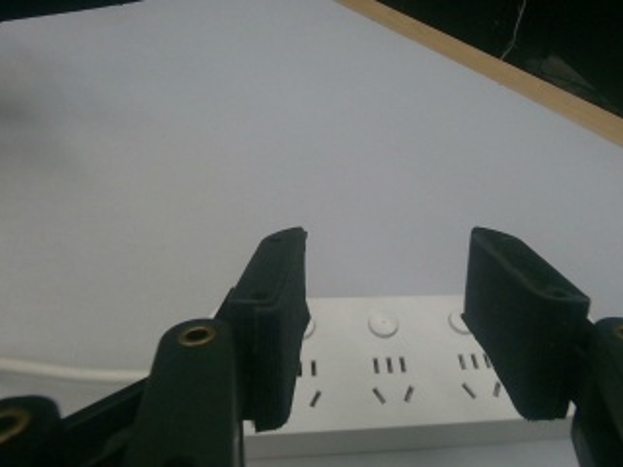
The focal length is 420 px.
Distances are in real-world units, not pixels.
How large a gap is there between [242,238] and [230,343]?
221 millimetres

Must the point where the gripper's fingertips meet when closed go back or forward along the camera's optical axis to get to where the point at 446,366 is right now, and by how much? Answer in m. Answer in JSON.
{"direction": "forward", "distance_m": 0.081}

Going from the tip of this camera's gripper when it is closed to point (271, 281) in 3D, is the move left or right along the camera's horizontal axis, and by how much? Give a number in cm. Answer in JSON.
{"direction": "left", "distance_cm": 2.4}

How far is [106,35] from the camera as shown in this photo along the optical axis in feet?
1.540

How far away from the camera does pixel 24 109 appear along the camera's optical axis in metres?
0.370

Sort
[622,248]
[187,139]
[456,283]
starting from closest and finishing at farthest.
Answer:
[456,283], [622,248], [187,139]

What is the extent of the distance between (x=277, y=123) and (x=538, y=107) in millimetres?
272

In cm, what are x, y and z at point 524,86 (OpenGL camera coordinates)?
(23.8, 16.4, -45.4)

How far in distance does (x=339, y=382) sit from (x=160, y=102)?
311 millimetres

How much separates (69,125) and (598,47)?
2.041m

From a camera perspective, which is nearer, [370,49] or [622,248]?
[622,248]

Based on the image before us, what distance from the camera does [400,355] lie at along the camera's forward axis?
0.196 meters

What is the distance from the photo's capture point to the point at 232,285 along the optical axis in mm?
259

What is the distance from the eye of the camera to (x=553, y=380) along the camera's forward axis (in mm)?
72

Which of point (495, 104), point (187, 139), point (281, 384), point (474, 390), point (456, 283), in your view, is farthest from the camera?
point (495, 104)

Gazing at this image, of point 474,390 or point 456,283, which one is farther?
point 456,283

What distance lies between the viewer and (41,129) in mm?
354

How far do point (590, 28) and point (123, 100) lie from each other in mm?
1982

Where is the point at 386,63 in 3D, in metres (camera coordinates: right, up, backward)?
(0.083, 0.188, -0.460)

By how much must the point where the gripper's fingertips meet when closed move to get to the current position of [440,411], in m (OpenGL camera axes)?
(0.040, -0.069, -0.067)

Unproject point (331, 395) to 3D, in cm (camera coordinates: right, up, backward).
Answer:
(0.9, -7.1, -18.3)

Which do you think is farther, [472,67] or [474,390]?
[472,67]

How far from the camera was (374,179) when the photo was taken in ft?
1.084

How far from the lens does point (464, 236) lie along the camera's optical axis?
0.294 metres

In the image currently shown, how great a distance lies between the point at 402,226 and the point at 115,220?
19.5cm

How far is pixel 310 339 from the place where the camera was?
0.201m

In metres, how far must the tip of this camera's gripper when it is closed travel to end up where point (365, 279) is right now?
0.156
